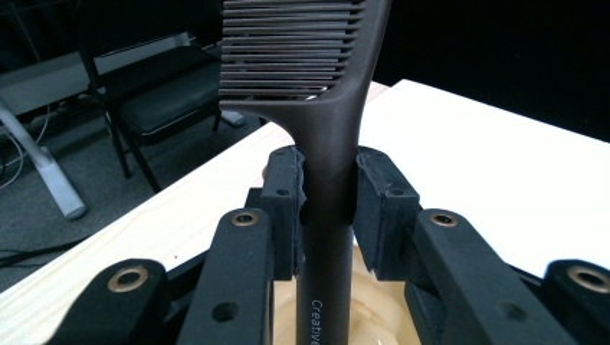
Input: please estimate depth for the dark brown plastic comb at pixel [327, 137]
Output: 9.7 centimeters.
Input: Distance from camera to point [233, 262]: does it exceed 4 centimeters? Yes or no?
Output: yes
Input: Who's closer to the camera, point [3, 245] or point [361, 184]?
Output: Point [361, 184] sits closer.
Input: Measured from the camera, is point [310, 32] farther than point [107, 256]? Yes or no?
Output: no
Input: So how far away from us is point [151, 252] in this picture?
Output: Approximately 28.8 centimeters.
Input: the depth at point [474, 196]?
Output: I'd estimate 30.0 centimeters.
